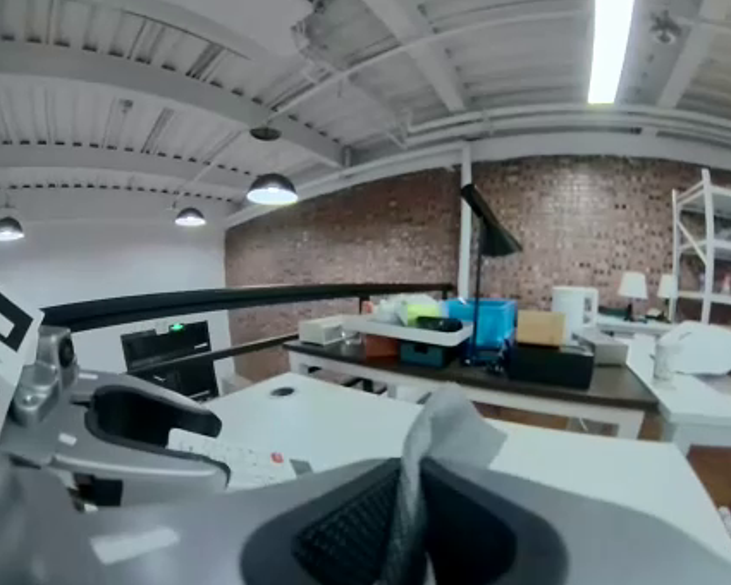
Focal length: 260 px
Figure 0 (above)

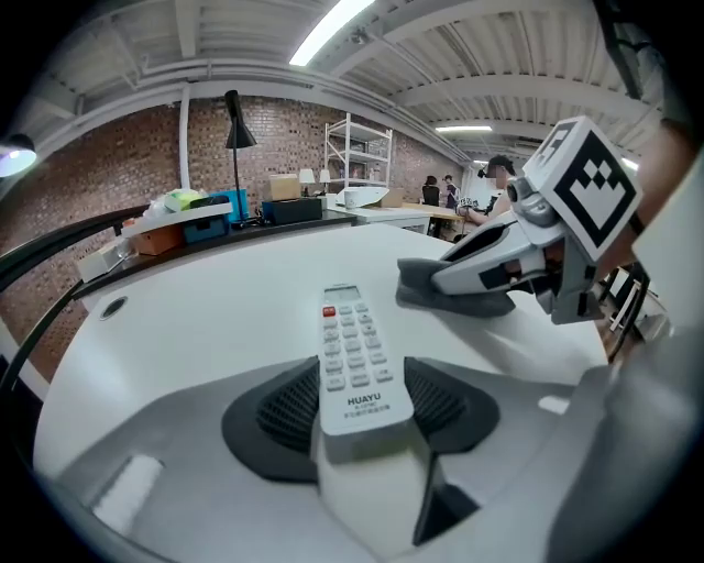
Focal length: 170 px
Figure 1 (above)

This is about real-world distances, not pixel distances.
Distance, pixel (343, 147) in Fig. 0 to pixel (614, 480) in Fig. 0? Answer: about 14 ft
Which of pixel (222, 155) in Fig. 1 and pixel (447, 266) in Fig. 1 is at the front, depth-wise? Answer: pixel (447, 266) in Fig. 1
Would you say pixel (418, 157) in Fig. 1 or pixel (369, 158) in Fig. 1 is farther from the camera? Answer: pixel (418, 157) in Fig. 1
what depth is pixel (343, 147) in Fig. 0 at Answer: about 12 ft
